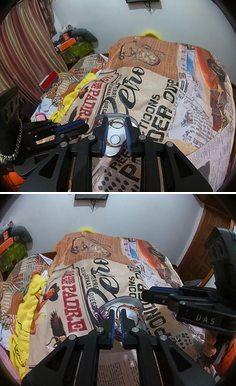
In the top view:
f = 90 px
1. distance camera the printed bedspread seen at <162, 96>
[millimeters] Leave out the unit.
216
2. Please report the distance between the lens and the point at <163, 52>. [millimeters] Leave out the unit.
428
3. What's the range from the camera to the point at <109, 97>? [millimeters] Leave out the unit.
261
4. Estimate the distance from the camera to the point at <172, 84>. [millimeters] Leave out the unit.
235
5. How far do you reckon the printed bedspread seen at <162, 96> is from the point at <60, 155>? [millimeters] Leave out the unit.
240
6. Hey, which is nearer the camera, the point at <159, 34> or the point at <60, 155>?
point at <60, 155>
